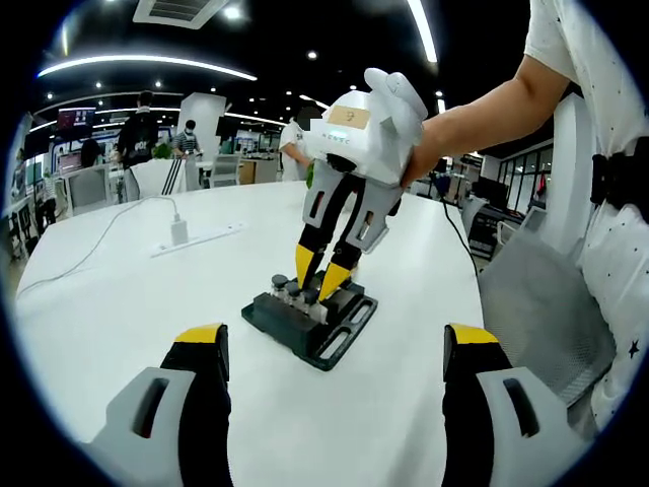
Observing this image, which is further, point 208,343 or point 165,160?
point 165,160

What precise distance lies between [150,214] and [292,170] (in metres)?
1.30

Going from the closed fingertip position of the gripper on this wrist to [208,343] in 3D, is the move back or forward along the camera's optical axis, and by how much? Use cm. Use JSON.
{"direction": "back", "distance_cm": 4.2}

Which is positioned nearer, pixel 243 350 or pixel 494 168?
pixel 243 350

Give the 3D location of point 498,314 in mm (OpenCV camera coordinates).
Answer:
(292, 134, 276)

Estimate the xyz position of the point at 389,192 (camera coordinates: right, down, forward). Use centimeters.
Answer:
(4.7, -3.7, 17.0)

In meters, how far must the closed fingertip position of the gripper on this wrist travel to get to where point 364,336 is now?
0.15

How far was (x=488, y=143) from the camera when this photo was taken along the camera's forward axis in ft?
0.59

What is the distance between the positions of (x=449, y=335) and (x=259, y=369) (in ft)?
0.60

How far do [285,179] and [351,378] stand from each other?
175.9cm

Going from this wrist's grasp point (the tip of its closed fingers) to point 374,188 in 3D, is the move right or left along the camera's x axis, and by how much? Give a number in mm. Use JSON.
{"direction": "right", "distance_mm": 32}

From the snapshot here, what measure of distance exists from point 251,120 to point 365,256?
671.6 cm

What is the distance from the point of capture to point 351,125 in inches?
4.55

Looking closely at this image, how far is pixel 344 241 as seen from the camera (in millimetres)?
190

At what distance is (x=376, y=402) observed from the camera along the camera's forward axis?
0.16m

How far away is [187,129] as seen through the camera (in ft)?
10.98

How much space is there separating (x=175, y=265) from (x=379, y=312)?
365 mm

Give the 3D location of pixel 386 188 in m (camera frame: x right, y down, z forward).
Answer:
(0.045, -0.041, 0.170)

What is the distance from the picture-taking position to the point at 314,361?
0.20 meters

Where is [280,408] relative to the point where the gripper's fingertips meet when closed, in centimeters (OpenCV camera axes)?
(-5.0, 9.4, 2.7)

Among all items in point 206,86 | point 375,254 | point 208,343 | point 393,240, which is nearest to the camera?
point 208,343

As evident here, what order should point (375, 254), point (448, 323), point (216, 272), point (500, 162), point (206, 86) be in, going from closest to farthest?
point (448, 323), point (216, 272), point (375, 254), point (206, 86), point (500, 162)

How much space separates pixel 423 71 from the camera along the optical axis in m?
2.88

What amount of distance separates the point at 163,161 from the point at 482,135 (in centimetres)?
127.3

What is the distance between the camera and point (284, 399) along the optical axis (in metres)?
0.15

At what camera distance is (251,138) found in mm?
5657
